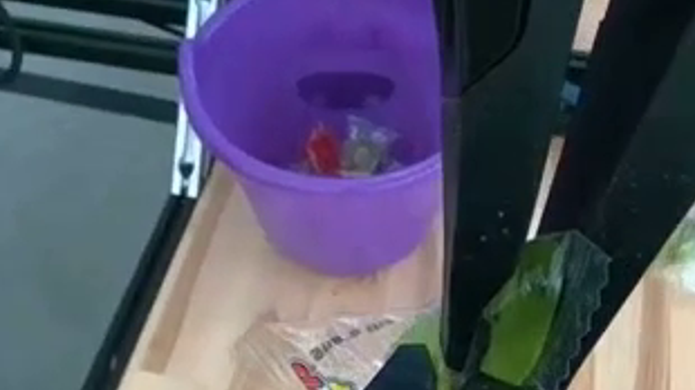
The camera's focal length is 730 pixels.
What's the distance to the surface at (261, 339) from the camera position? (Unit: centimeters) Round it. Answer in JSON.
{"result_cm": 44}
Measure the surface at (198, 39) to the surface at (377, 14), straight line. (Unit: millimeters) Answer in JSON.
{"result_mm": 115}
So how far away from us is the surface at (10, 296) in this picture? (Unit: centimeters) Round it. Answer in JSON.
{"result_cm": 141}
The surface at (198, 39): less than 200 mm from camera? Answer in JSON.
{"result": false}
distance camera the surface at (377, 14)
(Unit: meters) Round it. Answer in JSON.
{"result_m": 0.45}
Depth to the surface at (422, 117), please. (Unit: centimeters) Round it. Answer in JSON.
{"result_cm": 47}
